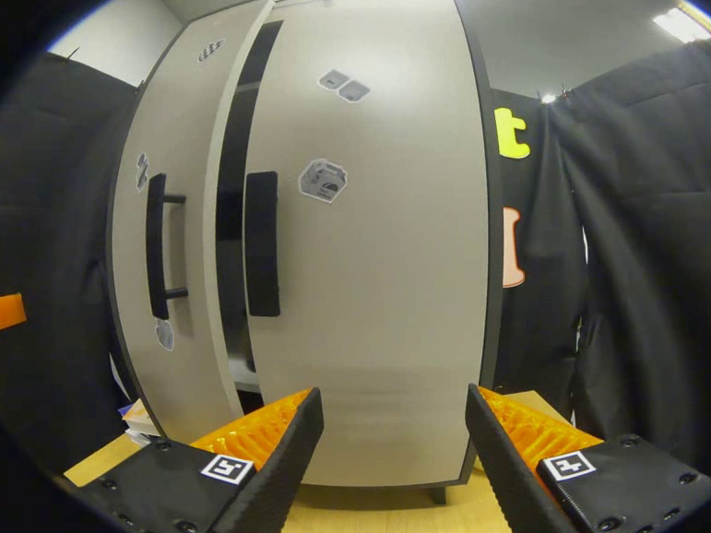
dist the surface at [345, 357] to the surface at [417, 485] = 23.6 cm
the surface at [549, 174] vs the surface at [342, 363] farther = the surface at [549, 174]
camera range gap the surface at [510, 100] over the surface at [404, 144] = 71.1 cm
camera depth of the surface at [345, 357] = 25.9 cm
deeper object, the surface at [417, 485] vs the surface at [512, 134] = the surface at [512, 134]
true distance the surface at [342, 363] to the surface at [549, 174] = 112.2 cm
